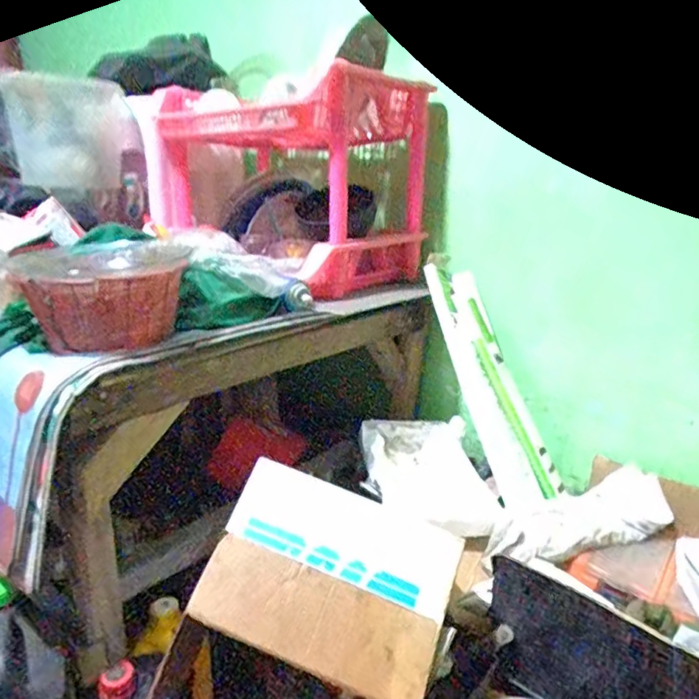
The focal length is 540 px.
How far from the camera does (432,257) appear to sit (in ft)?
3.108

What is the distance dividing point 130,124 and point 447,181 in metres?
0.620

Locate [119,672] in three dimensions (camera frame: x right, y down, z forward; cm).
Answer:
(-27.7, 38.9, 65.0)

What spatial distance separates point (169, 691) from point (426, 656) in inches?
13.61

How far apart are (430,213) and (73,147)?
66.5 cm

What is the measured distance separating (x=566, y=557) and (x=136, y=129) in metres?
1.076

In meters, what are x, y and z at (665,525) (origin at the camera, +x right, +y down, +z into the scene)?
(0.482, 0.268, 0.823)

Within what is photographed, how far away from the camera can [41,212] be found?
0.857 m

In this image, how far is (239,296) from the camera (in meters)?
0.752

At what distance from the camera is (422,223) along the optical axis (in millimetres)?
1038

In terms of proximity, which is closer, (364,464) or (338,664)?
(338,664)

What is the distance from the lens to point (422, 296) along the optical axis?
100.2 centimetres

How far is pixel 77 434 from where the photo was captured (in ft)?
1.890

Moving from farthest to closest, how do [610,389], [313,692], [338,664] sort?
[610,389] > [313,692] > [338,664]

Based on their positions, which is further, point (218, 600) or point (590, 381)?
point (590, 381)

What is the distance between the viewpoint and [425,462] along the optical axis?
3.218 feet

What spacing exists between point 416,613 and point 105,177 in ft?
3.308

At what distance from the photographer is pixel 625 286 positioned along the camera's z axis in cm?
89.3

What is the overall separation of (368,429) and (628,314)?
0.487m

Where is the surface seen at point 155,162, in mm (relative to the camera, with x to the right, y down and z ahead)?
(-372, -359, 1037)

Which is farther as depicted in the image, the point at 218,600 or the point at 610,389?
the point at 610,389

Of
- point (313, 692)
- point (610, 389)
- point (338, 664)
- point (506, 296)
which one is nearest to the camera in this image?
point (338, 664)

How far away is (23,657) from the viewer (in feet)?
1.908
